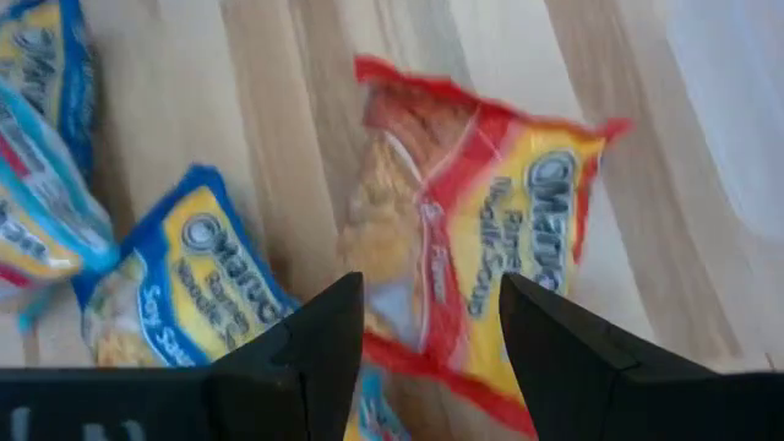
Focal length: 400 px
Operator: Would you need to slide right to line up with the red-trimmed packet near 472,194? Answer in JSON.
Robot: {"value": true}
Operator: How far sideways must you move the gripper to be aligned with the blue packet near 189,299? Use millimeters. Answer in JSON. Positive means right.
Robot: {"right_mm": -111}
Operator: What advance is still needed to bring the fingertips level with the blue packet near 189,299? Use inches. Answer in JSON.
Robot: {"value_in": 2.7}
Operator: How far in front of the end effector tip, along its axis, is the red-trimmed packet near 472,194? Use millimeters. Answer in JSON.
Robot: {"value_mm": 66}
